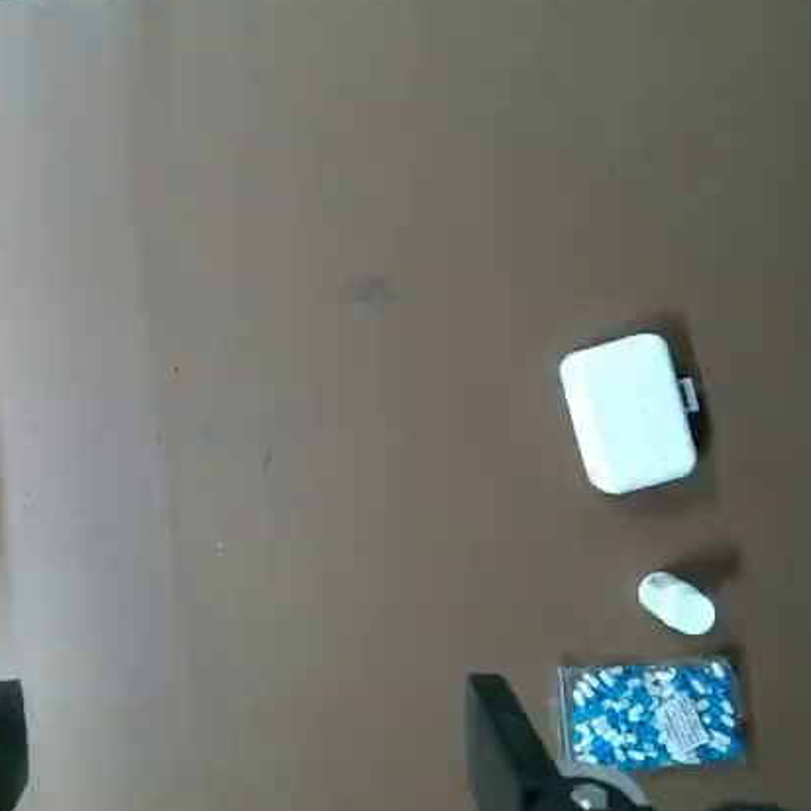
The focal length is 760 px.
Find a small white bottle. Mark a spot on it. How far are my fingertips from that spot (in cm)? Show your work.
Where the fingertips would meet: pixel (251, 684), depth ~ 15.6 cm
Small white bottle: pixel (668, 595), depth ~ 54.4 cm
Forward = object depth - fingertip depth = 54.4 - 15.6 = 38.8 cm
Right of the fingertips ~ 27.9 cm
Down from the fingertips ~ 7.4 cm
Total distance = sqrt(forward**2 + right**2 + down**2) = sqrt(38.8**2 + 27.9**2 + 7.4**2) = 48.4 cm
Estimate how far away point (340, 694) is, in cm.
59.5
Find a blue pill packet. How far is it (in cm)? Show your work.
Location: (668, 713)
Opposite edges: (563, 721), (741, 709)
Size in pixels = sqrt((741 - 563)**2 + (721 - 709)**2) = 178 px
Physical size ~ 13.5 cm
Depth = focal length * physical size / size in pixels = 760 * 13.5 / 178 = 57.6 cm
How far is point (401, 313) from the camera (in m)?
0.583
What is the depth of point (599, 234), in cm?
57.5
